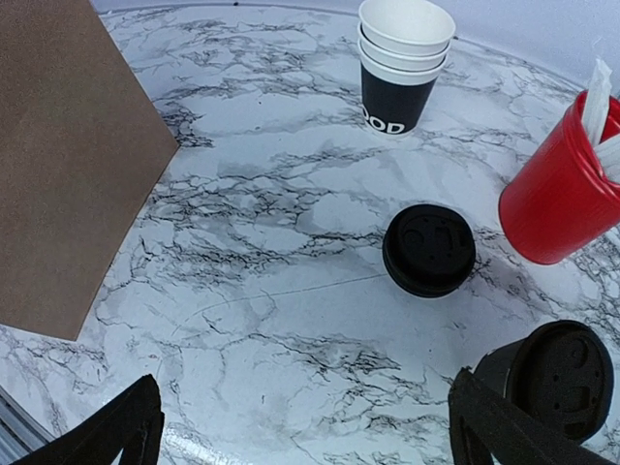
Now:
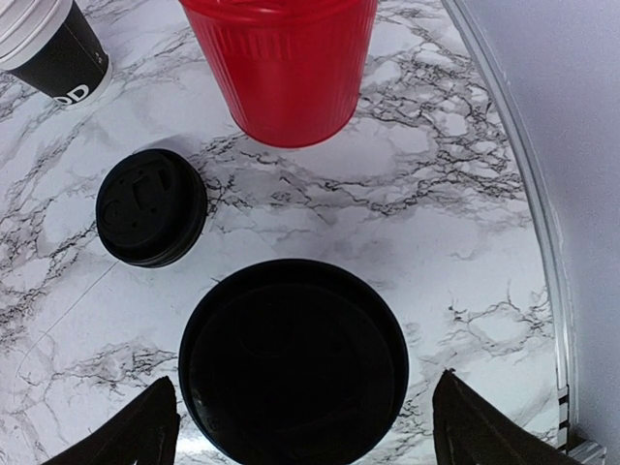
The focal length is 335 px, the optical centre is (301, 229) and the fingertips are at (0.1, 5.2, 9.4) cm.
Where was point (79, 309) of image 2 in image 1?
[324, 293]
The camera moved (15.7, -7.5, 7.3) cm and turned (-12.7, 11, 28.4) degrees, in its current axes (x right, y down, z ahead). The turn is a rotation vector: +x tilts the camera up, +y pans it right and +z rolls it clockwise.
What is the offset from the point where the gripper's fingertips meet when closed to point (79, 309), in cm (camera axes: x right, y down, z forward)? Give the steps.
Match in image 1: (324, 293)
Lens distortion: too large to triangulate
Depth by eye ≈ 22.9 cm
Right of the camera ≈ -18.3 cm
Down from the camera ≈ 6.6 cm
From the fingertips = (right, down, depth) - fingertips = (-18.3, 6.6, 22.9) - (0.1, 5.2, 9.4) = (-18.4, 1.4, 13.5) cm
Between the fingers? no
